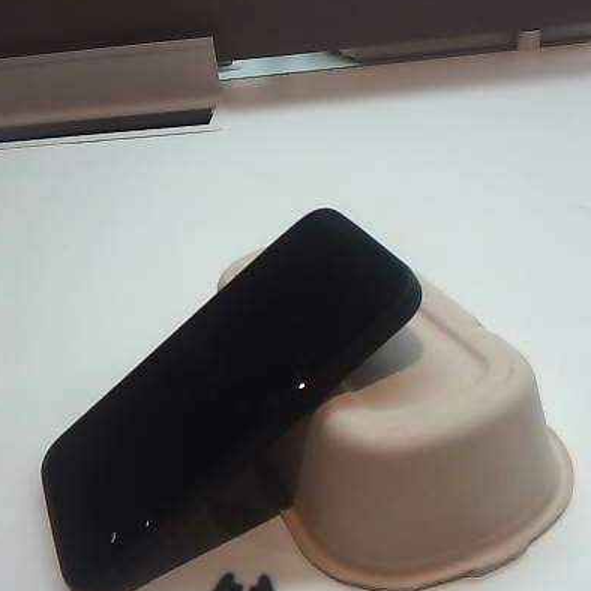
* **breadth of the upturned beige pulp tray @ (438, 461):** 8.8 centimeters
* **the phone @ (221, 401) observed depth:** 24.8 centimeters
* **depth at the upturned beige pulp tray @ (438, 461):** 22.2 centimeters
